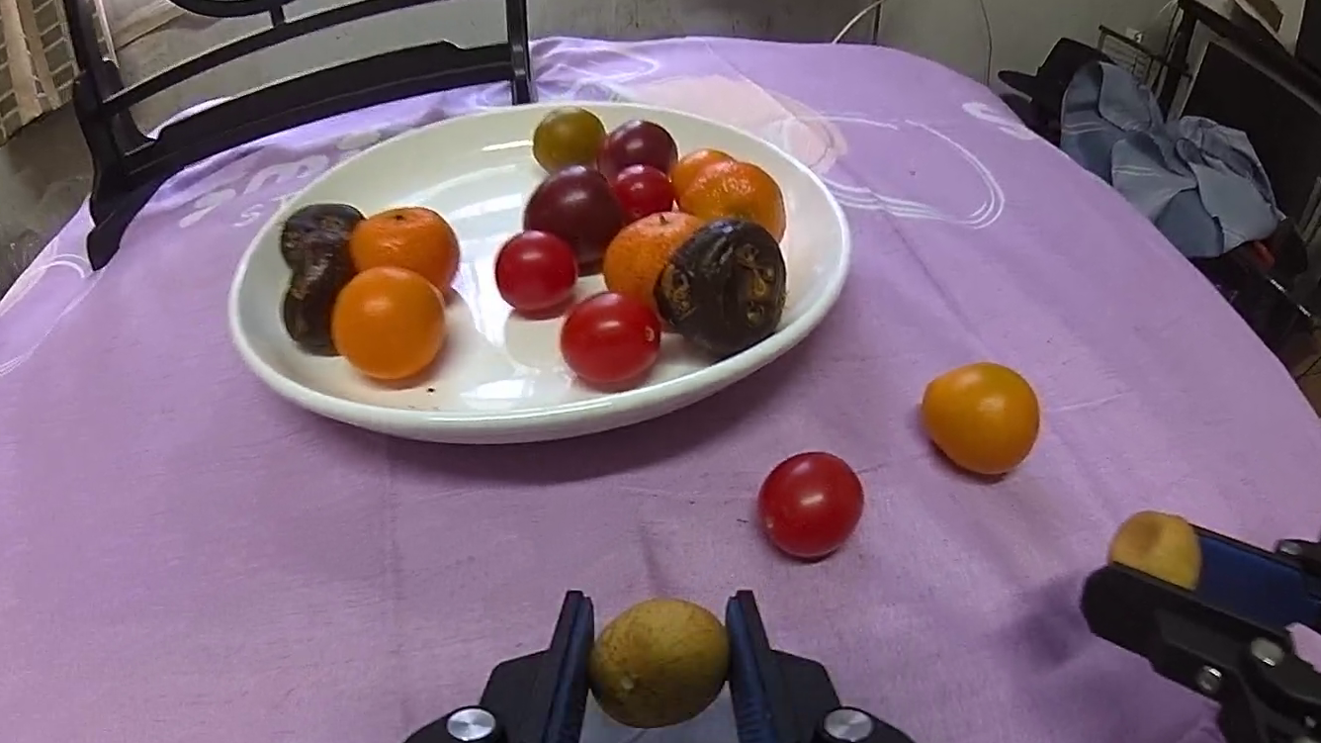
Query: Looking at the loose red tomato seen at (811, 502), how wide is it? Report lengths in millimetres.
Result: 31 millimetres
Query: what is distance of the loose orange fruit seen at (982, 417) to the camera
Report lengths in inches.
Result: 6.9 inches
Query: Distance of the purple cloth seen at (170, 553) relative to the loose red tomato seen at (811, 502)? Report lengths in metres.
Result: 0.210 metres
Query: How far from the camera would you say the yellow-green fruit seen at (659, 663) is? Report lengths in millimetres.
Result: 106 millimetres
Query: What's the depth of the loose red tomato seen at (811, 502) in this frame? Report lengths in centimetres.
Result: 16.0 centimetres
